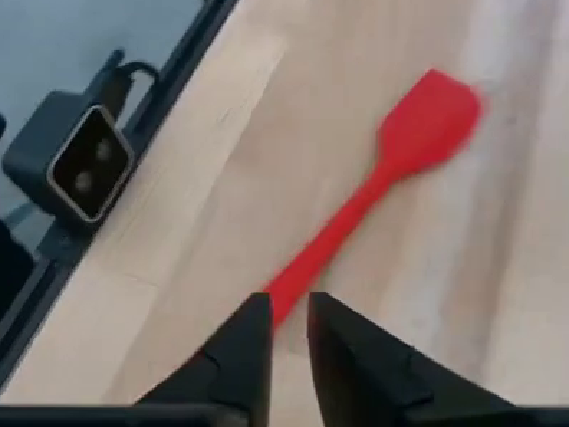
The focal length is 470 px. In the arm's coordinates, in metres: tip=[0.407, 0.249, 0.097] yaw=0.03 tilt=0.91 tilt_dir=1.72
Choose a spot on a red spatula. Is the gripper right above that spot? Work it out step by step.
Red spatula: at (377, 186)
Where the gripper would land: (303, 395)
Error right in the picture ≈ 0.042 m
Error up in the picture ≈ 0.095 m
Picture right, in the arm's axes = (cos(yaw), sin(yaw)) = (cos(0.03), sin(0.03)) = (1.000, 0.030)
Picture up, in the arm's axes = (-sin(yaw), cos(yaw)) = (-0.030, 1.000)
Move = error right × picture right + error up × picture up = 0.042 × (1.000, 0.030) + 0.095 × (-0.030, 1.000) = (0.039, 0.096) m
New position = tip + move = (0.407, 0.249) + (0.039, 0.096) = (0.446, 0.345) m
Length of the move = √(0.039² + 0.096²) = 0.104 m
Lined up (within 0.02 m)? 0.104 ≥ 0.02, so no
